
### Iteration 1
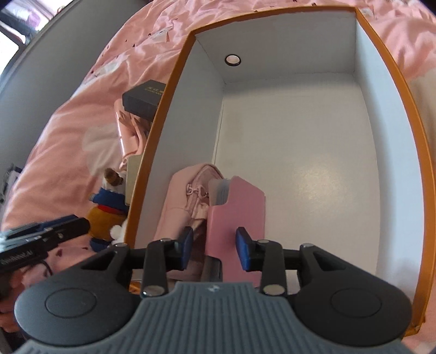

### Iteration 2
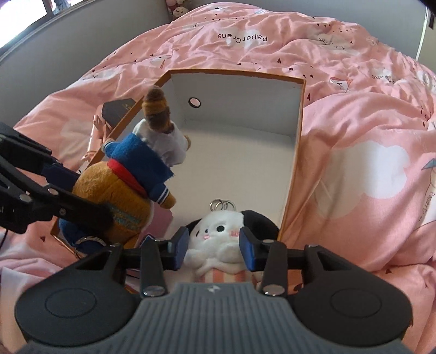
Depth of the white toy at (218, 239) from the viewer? 7 inches
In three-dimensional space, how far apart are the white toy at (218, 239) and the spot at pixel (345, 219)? 5 inches
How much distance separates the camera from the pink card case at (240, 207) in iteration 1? 6 inches
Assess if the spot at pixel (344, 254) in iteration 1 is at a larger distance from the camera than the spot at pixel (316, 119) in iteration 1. No
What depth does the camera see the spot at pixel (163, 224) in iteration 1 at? 7 inches
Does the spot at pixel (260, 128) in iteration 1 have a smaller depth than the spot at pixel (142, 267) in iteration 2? No
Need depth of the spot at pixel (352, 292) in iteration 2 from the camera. 2 inches
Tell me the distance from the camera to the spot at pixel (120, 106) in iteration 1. 13 inches
